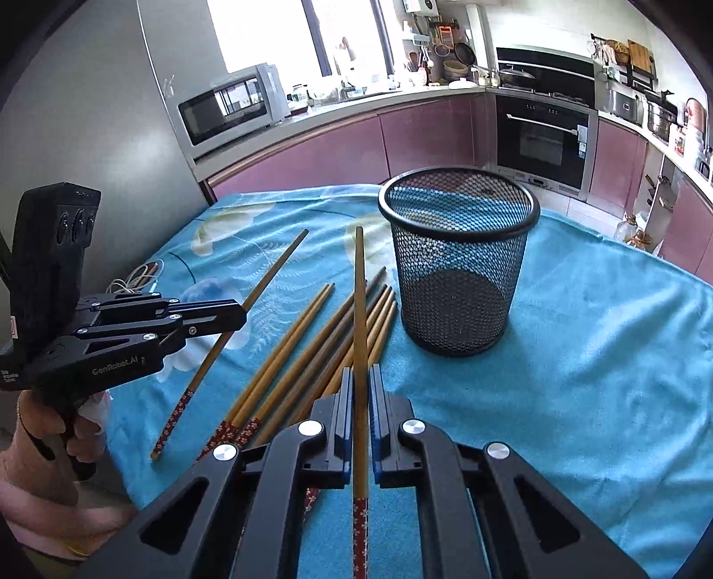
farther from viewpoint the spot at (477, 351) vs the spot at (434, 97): the spot at (434, 97)
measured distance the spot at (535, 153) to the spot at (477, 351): 90 in
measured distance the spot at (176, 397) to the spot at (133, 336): 5 in
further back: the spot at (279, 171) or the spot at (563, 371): the spot at (279, 171)
